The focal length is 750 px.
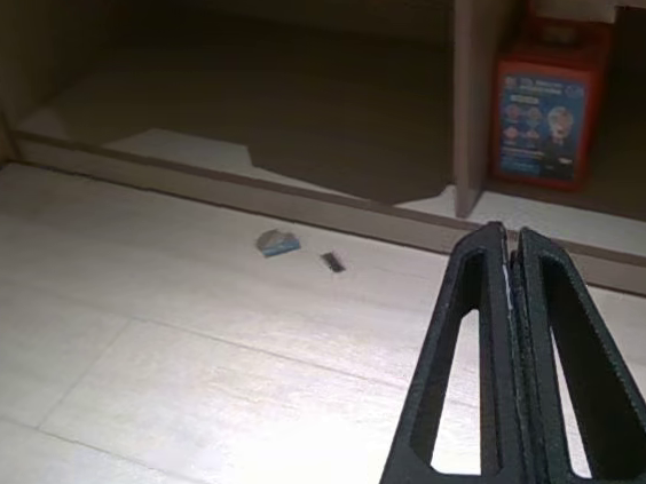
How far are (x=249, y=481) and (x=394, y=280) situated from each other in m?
0.359

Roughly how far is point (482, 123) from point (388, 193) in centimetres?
18.1

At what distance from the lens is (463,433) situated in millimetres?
844

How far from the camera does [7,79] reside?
4.393 feet

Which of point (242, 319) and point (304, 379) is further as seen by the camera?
point (242, 319)

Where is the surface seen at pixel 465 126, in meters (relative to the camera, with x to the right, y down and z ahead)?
(0.185, -0.149, 0.950)

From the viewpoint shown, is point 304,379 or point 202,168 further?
point 202,168

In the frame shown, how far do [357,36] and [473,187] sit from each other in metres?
0.563

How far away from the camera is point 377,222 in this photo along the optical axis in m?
1.119

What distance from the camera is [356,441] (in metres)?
0.880

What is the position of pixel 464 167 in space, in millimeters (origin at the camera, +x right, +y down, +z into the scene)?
(191, -100, 991)

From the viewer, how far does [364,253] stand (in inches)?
44.24

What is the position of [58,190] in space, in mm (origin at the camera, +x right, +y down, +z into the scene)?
(-428, -83, 1325)

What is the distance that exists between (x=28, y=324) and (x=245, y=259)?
1.007ft

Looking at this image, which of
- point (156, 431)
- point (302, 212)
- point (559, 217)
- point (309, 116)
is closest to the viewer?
point (156, 431)

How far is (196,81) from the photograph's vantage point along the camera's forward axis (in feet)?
4.623

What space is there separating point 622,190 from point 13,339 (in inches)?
34.60

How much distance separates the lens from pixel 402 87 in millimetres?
1319

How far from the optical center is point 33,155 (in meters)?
1.364

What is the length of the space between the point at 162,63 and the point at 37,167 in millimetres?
295

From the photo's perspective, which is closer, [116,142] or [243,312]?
[243,312]

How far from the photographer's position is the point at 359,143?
1209 mm

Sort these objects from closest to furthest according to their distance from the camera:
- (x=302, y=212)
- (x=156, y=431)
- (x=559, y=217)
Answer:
(x=156, y=431) → (x=559, y=217) → (x=302, y=212)
